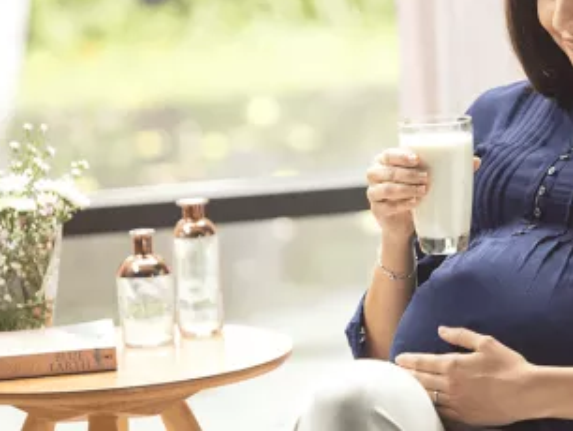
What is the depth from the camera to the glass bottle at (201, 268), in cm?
442.7
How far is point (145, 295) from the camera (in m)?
4.286
